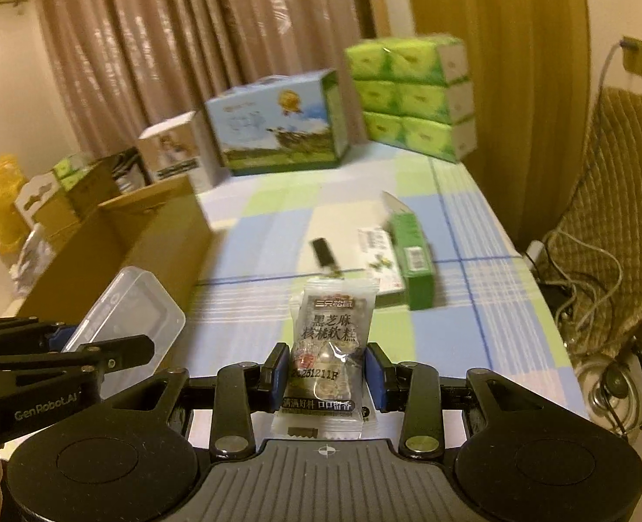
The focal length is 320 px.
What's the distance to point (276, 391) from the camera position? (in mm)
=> 99 mm or so.
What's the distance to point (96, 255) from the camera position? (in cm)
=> That's 49.8 cm.
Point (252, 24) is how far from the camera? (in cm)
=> Its depth is about 122.1 cm.
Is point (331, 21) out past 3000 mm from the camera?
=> no
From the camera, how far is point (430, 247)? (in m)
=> 0.436 m or so.
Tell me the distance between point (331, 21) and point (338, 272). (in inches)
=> About 54.4 in, straight-line.
